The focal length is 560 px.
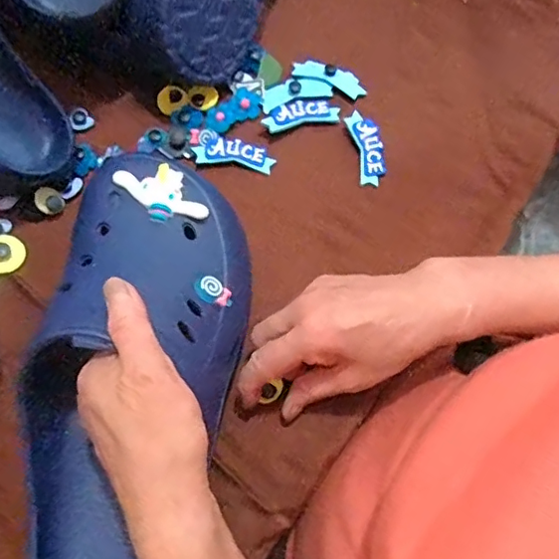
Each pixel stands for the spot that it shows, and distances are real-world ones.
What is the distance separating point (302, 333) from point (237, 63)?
0.843 ft

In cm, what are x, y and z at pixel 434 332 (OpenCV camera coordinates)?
(9.1, 3.1, 32.4)

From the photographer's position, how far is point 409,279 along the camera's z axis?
337 mm

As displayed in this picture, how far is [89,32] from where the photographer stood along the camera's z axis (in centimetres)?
42.8

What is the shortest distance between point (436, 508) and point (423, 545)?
19mm

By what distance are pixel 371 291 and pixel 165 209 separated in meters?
0.14

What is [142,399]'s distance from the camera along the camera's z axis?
0.26 meters

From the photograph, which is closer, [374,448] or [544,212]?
[374,448]

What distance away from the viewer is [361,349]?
0.32 m

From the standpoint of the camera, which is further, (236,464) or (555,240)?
(555,240)

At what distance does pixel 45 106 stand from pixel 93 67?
5.4 centimetres

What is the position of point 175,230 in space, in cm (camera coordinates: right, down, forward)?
(-6.6, -3.1, 36.0)

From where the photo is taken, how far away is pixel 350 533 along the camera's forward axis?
339mm

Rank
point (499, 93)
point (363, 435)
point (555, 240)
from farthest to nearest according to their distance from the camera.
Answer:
point (555, 240) > point (499, 93) > point (363, 435)

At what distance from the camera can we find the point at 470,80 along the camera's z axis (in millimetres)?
468

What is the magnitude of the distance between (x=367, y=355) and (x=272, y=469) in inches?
4.06

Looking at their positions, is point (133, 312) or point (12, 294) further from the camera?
point (12, 294)

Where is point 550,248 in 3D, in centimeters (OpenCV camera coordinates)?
(55.4, -6.4, 112.4)

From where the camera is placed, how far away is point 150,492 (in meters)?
0.26

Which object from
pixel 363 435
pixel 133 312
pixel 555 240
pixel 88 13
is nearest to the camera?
pixel 133 312

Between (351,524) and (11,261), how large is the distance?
0.30m

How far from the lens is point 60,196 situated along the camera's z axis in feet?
1.41

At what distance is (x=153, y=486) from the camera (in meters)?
0.26
